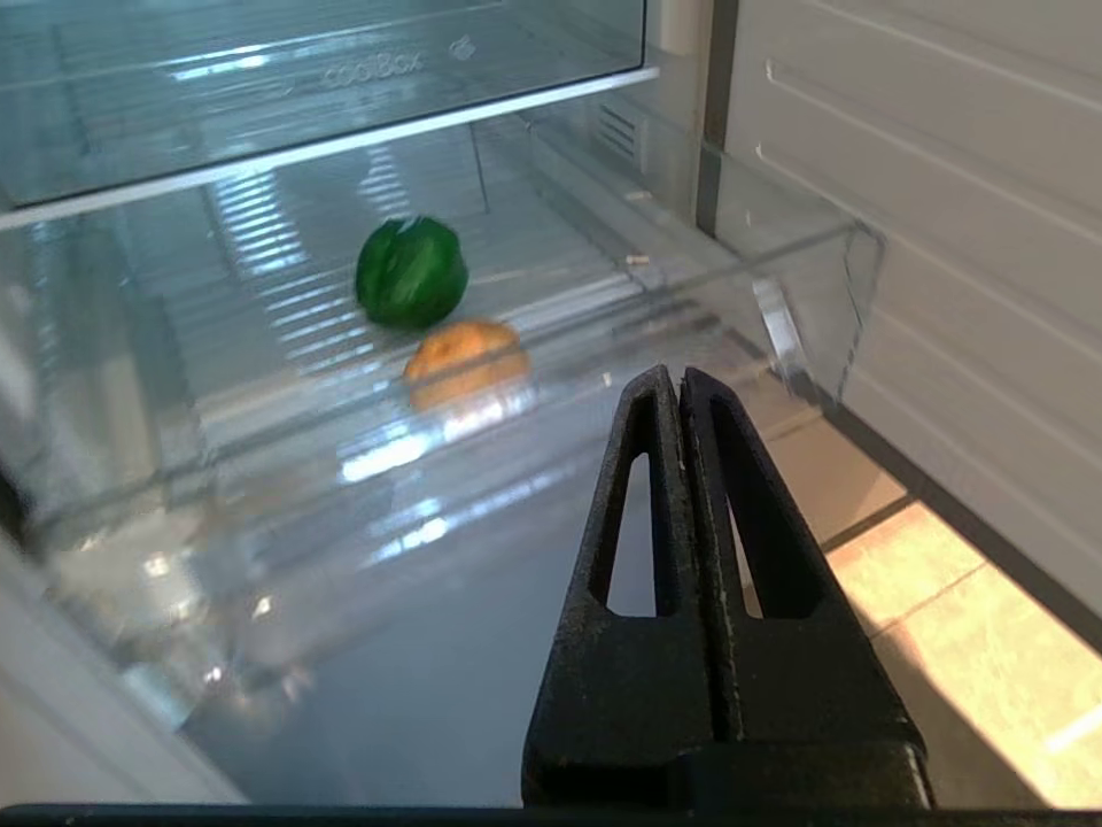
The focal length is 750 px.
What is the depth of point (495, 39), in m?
0.510
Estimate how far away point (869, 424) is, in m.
0.522
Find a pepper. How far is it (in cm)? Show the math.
Location: (410, 262)
Edge pixels: (356, 272), (466, 272)
Size in the image = 466 - 356 = 110 px
Physical size ≈ 8.2 cm
Distance from the camera = focal length · physical size / size in the image = 750 · 8.2 / 110 = 55.9 cm
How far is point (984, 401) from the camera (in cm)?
42.3
